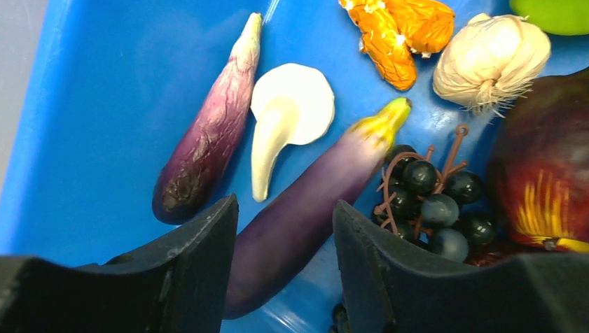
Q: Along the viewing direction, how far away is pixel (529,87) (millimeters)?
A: I'd estimate 147 mm.
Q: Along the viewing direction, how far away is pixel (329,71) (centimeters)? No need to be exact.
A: Somewhere near 22 cm.
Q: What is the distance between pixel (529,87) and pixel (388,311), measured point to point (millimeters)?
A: Somewhere around 139 mm.
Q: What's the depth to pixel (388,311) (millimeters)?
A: Looks like 70 mm.
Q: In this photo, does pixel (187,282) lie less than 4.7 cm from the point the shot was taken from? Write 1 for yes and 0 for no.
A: 0
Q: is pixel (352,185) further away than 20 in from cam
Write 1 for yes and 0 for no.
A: 0
